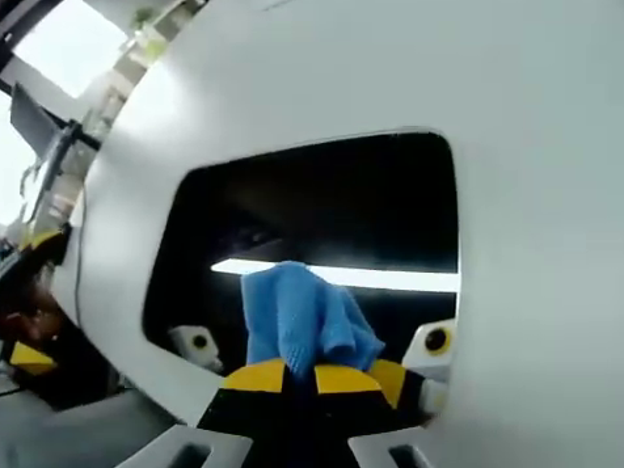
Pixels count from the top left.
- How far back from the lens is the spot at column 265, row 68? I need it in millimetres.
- 266 mm
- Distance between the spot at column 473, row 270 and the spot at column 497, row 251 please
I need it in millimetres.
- 16 mm
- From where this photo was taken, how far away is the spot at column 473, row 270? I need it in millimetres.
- 114 mm
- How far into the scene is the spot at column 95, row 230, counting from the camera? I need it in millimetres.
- 338 mm
